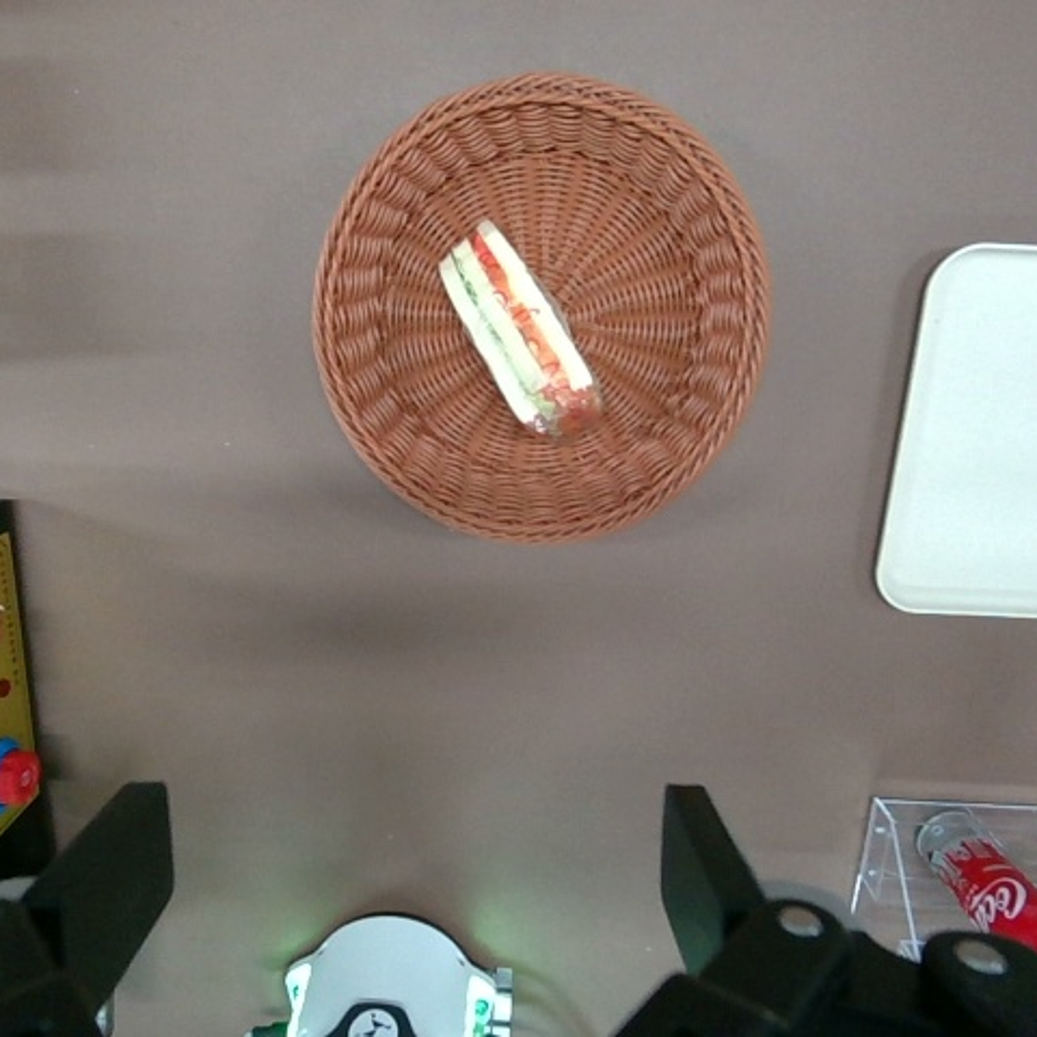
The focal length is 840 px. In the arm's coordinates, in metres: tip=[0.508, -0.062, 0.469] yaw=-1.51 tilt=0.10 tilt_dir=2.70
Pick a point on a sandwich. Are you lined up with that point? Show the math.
Sandwich: at (519, 327)
Spot straight below the gripper: (494, 444)
Gap right in the image ≈ 0.018 m
Gap up in the image ≈ 0.083 m
Image right, in the arm's axes = (cos(yaw), sin(yaw)) = (cos(-1.51), sin(-1.51)) = (0.061, -0.998)
Image up, in the arm's axes = (-sin(yaw), cos(yaw)) = (0.998, 0.061)
Move = gap right · image right + gap up · image up = 0.018 · (0.061, -0.998) + 0.083 · (0.998, 0.061) = (0.084, -0.013) m
Goal = tip + move = (0.508, -0.062) + (0.084, -0.013) = (0.592, -0.075) m
Distance to move = √(0.084² + (-0.013)²) = 0.085 m
Lined up (within 0.02 m)? 0.085 ≥ 0.02, so no
